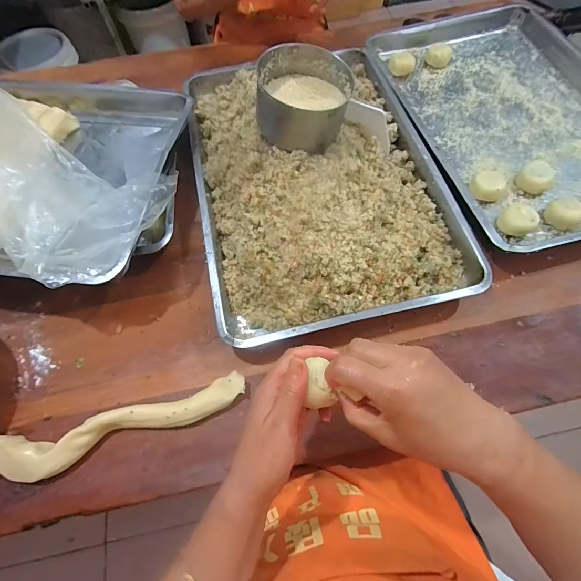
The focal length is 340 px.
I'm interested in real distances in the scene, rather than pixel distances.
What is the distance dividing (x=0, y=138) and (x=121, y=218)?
0.892 feet

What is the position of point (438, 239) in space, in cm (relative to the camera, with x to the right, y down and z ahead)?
(22.9, -7.8, 52.3)

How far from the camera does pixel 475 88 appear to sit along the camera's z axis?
0.711m

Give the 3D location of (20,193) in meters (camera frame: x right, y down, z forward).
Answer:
(-0.376, -0.135, 0.473)

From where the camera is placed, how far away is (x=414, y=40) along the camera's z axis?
30.69 inches

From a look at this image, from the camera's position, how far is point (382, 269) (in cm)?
48.1

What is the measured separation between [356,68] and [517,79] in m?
0.342

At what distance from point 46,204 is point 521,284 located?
705 mm

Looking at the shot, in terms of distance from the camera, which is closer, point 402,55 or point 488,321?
point 488,321

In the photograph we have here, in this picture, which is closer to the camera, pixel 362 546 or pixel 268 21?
pixel 362 546

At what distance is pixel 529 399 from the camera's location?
442mm

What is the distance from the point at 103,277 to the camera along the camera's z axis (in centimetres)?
43.7

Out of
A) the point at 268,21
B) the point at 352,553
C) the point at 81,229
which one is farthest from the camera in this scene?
the point at 268,21

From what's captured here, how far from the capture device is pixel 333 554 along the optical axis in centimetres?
33.0

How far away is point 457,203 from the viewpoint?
0.532m

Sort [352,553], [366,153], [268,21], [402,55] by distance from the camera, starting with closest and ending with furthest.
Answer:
[352,553], [366,153], [402,55], [268,21]

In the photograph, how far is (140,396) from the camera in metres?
0.506

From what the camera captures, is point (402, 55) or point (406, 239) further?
point (402, 55)

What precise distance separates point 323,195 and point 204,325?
261 millimetres

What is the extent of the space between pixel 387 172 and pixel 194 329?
1.266 ft

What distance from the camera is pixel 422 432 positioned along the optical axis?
22.9cm

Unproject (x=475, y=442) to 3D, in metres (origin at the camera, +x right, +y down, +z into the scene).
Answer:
(0.126, 0.104, 0.232)

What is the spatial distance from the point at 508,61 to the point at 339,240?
2.103 feet
